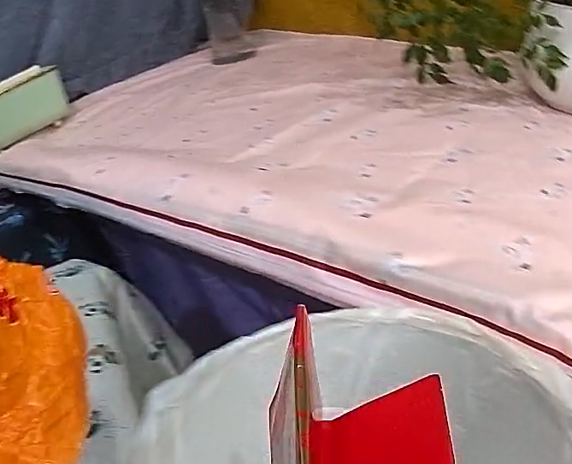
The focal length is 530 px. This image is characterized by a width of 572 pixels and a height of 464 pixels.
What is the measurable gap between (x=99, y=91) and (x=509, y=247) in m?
0.989

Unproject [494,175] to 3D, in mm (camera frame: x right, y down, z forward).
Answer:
(180, -56, 441)

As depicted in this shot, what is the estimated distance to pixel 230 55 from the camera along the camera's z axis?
43.77 inches

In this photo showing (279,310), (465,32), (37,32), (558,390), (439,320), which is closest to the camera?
(558,390)

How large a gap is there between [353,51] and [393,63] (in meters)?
0.159

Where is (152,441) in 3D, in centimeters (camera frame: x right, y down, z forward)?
(-7.2, 10.8, 25.9)

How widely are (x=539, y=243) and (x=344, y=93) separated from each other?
0.435 meters

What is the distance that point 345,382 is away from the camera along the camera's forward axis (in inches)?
13.54

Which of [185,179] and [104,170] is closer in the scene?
[185,179]

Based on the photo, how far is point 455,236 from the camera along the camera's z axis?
1.169ft

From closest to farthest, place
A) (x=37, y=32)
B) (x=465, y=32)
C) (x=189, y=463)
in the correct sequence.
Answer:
(x=189, y=463) → (x=465, y=32) → (x=37, y=32)

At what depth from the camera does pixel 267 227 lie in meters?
0.407

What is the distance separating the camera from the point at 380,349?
13.07 inches

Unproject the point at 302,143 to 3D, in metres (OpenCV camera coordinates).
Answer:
(0.017, -0.097, 0.570)

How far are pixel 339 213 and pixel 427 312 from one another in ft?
0.378

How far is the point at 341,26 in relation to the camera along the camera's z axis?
3.683 feet

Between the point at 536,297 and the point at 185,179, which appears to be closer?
the point at 536,297

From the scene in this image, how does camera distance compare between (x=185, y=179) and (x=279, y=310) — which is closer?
(x=185, y=179)

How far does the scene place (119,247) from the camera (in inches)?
35.46

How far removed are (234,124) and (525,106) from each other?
36.5 cm

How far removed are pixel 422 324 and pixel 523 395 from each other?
0.076m

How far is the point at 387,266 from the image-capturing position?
338 mm

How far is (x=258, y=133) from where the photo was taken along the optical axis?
2.052 ft
